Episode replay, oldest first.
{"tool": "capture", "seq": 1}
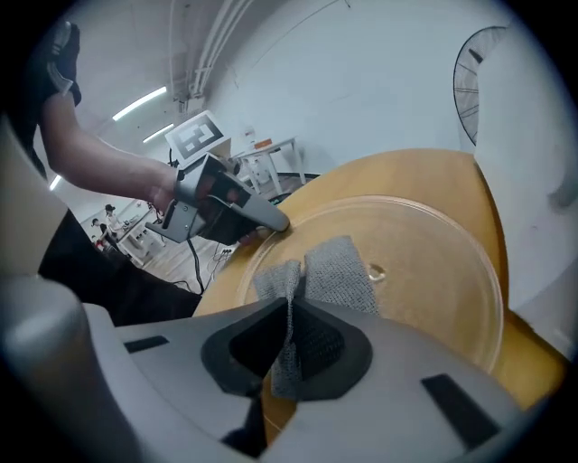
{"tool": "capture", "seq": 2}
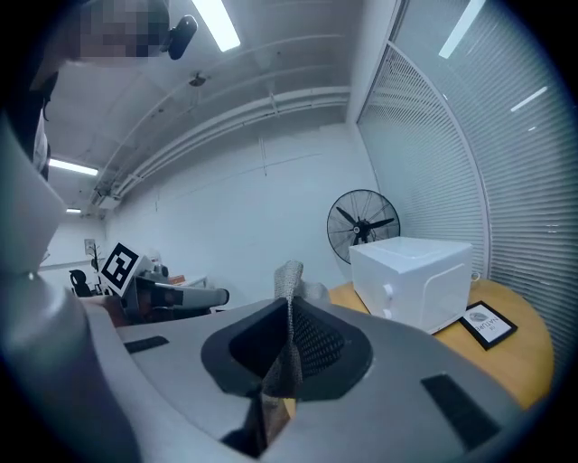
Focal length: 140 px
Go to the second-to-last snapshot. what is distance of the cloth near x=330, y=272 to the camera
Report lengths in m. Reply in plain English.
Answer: The cloth near x=330, y=272 has a depth from the camera of 0.115 m.
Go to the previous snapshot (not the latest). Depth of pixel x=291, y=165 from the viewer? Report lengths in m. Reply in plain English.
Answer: The distance between the lens and pixel x=291, y=165 is 2.391 m.
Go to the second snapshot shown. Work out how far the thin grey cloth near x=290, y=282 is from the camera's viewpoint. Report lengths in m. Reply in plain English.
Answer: From where the picture was taken, the thin grey cloth near x=290, y=282 is about 0.110 m away.
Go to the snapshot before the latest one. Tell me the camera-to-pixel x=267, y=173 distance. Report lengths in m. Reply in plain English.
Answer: The distance from the camera to pixel x=267, y=173 is 2.801 m.
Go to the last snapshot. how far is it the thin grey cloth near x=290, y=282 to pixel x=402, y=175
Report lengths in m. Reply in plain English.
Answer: The thin grey cloth near x=290, y=282 and pixel x=402, y=175 are 1.412 m apart.
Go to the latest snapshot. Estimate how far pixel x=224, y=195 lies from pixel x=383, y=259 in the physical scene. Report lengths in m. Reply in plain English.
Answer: The distance separating pixel x=383, y=259 and pixel x=224, y=195 is roughly 2.140 m.
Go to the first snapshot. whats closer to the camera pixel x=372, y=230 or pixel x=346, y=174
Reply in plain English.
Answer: Between pixel x=346, y=174 and pixel x=372, y=230, the nearer to the camera turns out to be pixel x=372, y=230.
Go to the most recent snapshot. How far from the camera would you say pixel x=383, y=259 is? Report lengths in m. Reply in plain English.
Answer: The depth of pixel x=383, y=259 is 0.354 m.
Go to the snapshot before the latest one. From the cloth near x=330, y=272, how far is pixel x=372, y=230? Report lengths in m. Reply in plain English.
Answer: The cloth near x=330, y=272 and pixel x=372, y=230 sit about 0.079 m from each other.
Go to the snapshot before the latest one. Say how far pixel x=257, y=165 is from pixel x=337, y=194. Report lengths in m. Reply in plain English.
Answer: As the crow flies, pixel x=257, y=165 to pixel x=337, y=194 is 2.886 m.
